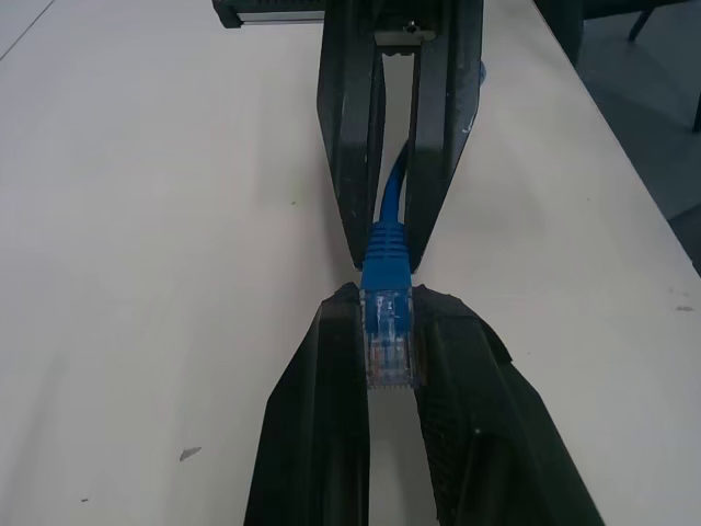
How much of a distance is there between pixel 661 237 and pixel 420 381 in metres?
0.122

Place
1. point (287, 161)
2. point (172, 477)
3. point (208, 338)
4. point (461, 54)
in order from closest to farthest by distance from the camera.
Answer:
point (461, 54) → point (172, 477) → point (208, 338) → point (287, 161)

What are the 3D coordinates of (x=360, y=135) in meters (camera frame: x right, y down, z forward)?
(0.002, -0.029, 0.097)

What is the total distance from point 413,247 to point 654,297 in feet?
0.293

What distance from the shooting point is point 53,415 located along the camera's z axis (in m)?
0.142

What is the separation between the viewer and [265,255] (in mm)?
167

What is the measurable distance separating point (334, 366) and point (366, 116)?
0.188 ft

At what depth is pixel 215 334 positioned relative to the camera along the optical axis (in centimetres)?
15.0

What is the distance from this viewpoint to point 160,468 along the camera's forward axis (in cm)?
12.6

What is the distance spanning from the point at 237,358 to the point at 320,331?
0.247 ft

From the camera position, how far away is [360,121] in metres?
0.097

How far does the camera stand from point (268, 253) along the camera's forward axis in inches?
6.60

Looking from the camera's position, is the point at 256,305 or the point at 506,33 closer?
the point at 256,305

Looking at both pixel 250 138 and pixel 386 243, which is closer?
pixel 386 243

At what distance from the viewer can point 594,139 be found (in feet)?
0.596

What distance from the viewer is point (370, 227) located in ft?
0.356

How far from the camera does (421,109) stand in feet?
0.309

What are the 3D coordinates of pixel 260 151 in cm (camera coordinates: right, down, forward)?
(-4.3, -5.5, 20.6)

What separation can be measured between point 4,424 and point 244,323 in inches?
3.37

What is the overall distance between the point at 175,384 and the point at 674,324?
0.158 m

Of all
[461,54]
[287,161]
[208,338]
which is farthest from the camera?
[287,161]

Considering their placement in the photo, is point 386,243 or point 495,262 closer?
point 386,243

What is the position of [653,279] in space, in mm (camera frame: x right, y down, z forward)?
(99, 4, 141)
